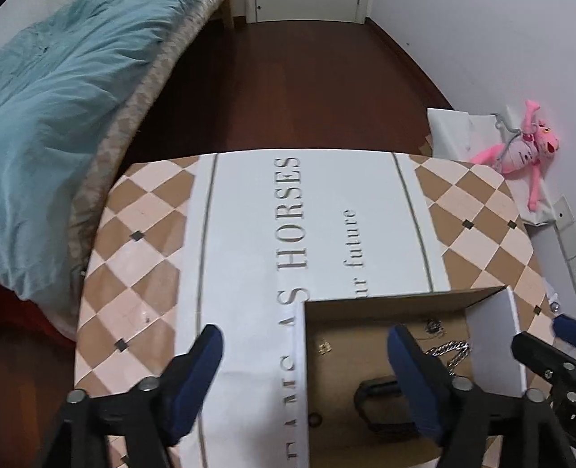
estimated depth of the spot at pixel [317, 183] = 308 millimetres.
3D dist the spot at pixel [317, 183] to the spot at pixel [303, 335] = 192 millimetres.
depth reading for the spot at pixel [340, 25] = 1726 millimetres.
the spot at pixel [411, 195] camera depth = 301 millimetres.
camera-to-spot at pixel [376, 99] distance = 1159 millimetres.
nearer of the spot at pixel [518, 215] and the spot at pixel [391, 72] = The spot at pixel [518, 215].
